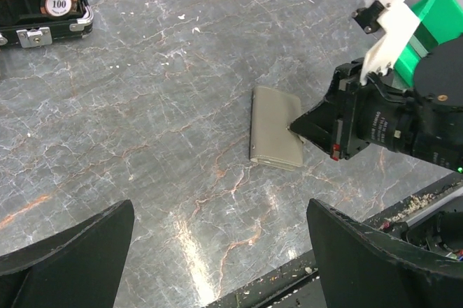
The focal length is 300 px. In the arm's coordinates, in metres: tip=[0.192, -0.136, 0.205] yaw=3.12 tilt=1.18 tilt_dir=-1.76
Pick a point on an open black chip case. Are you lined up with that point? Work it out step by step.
Open black chip case: at (0, 17)
Going straight down, the gripper lands at: (149, 230)
Offset right in the image ~ -0.158 m
Offset up in the image ~ 0.191 m
Image right, in the arm's axes = (cos(yaw), sin(yaw)) = (cos(3.12), sin(3.12)) = (-1.000, 0.022)
Image up, in the arm's axes = (-sin(yaw), cos(yaw)) = (-0.022, -1.000)
Move = offset right * image right + offset up * image up = -0.158 * (-1.000, 0.022) + 0.191 * (-0.022, -1.000) = (0.154, -0.194) m
Goal = tip + move = (0.192, -0.136) + (0.154, -0.194) = (0.346, -0.330) m
Distance to move = sqrt(0.154**2 + (-0.194)**2) = 0.248 m
Lined up (within 0.02 m)? 0.248 >= 0.02, so no
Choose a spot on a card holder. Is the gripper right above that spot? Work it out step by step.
Card holder: at (274, 136)
Going straight down, the gripper lands at: (149, 230)
Offset right in the image ~ 0.157 m
Offset up in the image ~ 0.127 m
Image right, in the arm's axes = (cos(yaw), sin(yaw)) = (cos(3.12), sin(3.12)) = (-1.000, 0.022)
Image up, in the arm's axes = (-sin(yaw), cos(yaw)) = (-0.022, -1.000)
Move = offset right * image right + offset up * image up = 0.157 * (-1.000, 0.022) + 0.127 * (-0.022, -1.000) = (-0.160, -0.124) m
Goal = tip + move = (0.192, -0.136) + (-0.160, -0.124) = (0.032, -0.260) m
Distance to move = sqrt((-0.160)**2 + (-0.124)**2) = 0.202 m
Lined up (within 0.02 m)? 0.202 >= 0.02, so no
